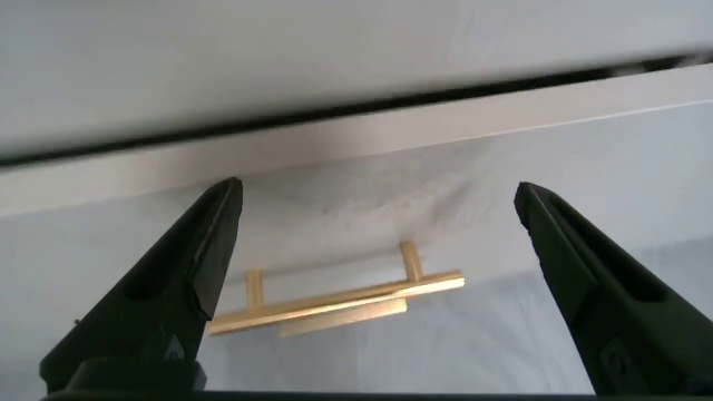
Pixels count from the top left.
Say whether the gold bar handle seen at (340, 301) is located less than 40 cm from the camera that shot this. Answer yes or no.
Yes.

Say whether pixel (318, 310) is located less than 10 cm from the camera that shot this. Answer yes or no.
No.

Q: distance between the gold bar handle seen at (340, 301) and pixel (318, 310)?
0.016 m.

